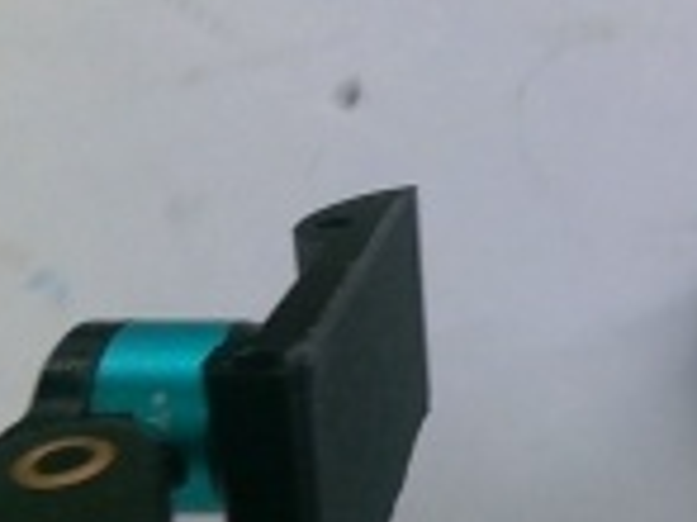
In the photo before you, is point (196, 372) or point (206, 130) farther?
point (206, 130)

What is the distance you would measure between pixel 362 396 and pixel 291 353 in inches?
0.49

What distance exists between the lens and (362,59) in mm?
194

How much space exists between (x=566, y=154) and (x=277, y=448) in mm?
113

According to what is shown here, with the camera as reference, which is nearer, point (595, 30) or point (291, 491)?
point (291, 491)

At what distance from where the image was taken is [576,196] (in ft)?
0.56

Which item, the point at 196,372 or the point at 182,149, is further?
the point at 182,149

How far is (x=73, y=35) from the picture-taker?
20.3 cm

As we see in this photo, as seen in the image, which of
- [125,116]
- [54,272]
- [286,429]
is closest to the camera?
[286,429]

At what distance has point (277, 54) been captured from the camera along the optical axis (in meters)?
0.20

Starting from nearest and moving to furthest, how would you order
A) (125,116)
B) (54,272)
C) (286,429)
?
1. (286,429)
2. (54,272)
3. (125,116)

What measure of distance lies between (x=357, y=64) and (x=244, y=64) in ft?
0.07

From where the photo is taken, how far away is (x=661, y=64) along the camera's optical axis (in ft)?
0.62

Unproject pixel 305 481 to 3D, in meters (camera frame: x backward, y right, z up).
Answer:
(-0.076, -0.003, -0.016)

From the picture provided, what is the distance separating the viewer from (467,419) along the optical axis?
0.15m

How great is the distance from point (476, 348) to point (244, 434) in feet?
0.26

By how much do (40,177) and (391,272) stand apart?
0.326 ft

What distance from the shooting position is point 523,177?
6.82 inches

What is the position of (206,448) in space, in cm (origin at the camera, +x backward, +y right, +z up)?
(-8.0, -1.0, -1.4)

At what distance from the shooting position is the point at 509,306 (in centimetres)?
15.7

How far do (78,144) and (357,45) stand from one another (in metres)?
0.05

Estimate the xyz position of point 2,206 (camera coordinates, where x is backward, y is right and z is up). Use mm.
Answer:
(-177, -52, 9)

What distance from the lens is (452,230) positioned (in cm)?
16.7
